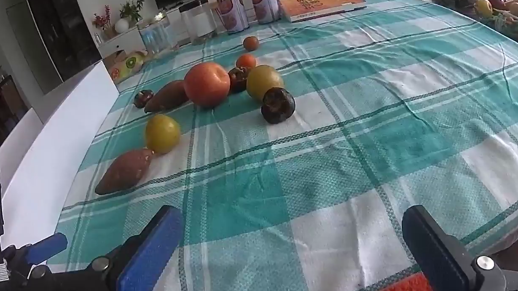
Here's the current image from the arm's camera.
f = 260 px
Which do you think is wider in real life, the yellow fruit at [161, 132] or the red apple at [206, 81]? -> the red apple
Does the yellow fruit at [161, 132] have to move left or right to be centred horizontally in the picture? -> right
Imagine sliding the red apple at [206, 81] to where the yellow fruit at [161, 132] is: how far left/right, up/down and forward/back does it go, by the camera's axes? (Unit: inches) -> 1.7 inches to the left, 2.7 inches down, 1.7 inches back
